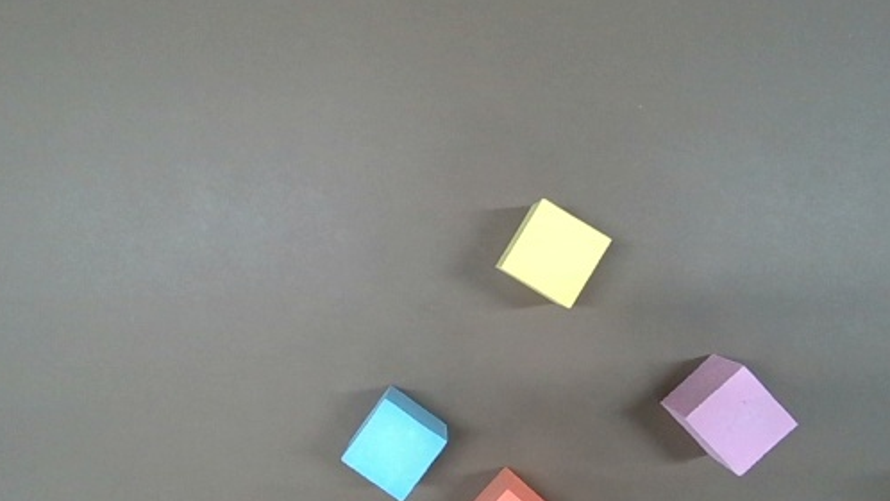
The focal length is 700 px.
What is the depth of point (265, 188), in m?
0.584
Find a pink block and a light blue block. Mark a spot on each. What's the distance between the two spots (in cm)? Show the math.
Pink block: pixel (721, 403), depth ≈ 52.3 cm
Light blue block: pixel (399, 439), depth ≈ 53.8 cm
Offset in the image plane ≈ 24.6 cm
Depth offset = 53.8 − 52.3 = 1.5 cm
Distance = √(offset in the image plane² + depth offset²) = √(24.6² + 1.5²) = 24.6 cm
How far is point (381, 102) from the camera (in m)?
0.574
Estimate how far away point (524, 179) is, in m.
0.574
